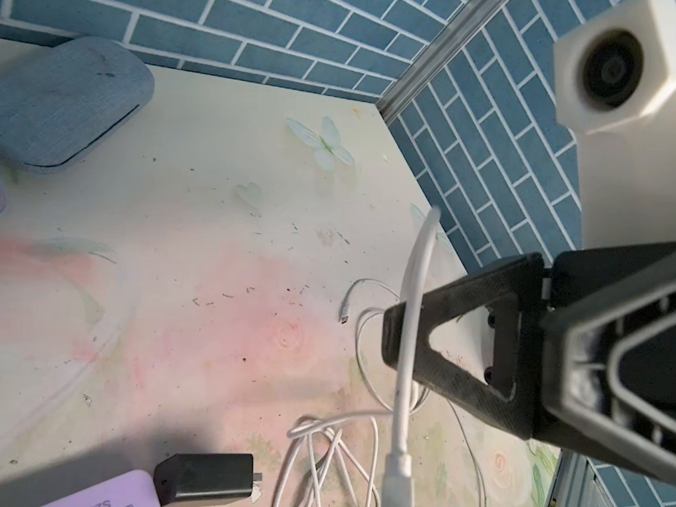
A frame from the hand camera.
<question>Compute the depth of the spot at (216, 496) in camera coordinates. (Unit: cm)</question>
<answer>25.3 cm</answer>
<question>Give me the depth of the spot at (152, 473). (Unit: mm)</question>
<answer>281 mm</answer>
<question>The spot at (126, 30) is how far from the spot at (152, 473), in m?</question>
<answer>0.370 m</answer>
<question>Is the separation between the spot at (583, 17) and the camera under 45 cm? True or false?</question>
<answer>false</answer>
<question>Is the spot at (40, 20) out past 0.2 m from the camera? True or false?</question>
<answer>true</answer>
